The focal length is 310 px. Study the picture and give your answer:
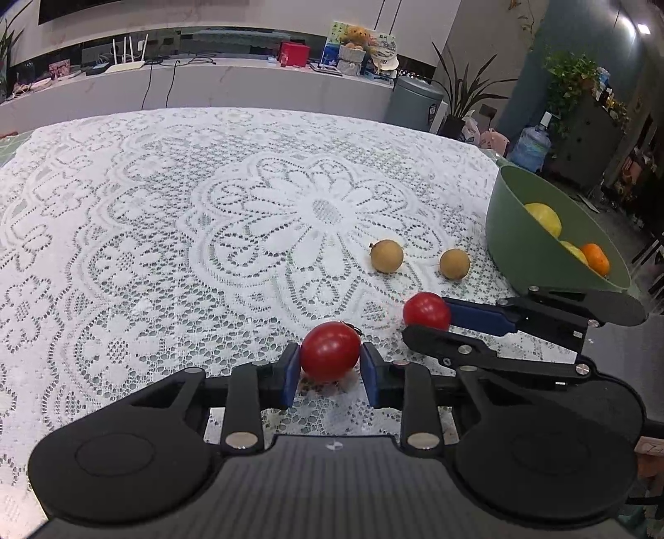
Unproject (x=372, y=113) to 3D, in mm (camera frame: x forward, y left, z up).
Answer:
(1509, -203, 888)

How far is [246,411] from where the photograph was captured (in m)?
0.07

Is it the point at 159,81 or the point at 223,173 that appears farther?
the point at 159,81

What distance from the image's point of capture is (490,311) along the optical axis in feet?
0.56

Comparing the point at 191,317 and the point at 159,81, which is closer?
the point at 191,317

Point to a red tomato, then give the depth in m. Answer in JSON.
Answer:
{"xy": [331, 351], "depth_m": 0.145}

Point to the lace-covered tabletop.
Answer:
(166,232)

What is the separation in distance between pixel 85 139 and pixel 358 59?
154.0cm

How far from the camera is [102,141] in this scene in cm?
29.9

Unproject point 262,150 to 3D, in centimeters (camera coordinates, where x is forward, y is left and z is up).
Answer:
(34.5, 8.7, 15.3)

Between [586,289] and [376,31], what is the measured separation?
1852 mm

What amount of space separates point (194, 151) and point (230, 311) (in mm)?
231

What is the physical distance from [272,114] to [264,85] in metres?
1.06

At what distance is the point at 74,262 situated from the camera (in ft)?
0.57

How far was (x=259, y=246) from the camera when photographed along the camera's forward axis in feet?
0.77

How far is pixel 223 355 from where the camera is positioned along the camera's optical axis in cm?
16.7

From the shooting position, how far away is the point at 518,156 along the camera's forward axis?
1.99 meters

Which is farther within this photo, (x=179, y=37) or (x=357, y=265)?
(x=179, y=37)

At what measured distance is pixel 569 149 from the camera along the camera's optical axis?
2000 millimetres
